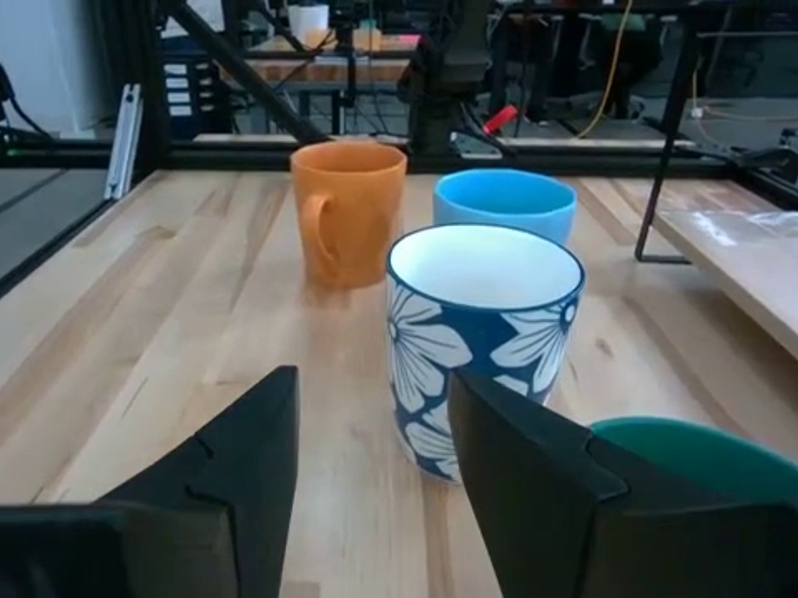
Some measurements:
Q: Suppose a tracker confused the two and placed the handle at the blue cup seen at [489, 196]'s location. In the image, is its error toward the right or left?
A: right
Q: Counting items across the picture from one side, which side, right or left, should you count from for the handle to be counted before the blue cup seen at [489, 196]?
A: left
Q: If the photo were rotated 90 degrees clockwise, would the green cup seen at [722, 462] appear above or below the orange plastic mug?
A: below
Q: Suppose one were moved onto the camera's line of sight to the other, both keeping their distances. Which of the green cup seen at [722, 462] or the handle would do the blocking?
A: the green cup
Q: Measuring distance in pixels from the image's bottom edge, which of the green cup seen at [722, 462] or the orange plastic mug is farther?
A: the orange plastic mug
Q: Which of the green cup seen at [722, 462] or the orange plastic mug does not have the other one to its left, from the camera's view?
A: the orange plastic mug
